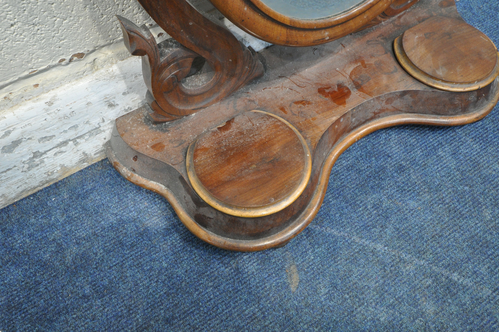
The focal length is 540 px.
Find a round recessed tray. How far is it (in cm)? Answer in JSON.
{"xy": [250, 164], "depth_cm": 73.7}
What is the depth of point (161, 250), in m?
0.82
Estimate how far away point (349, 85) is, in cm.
83.5
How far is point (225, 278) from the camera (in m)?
0.80
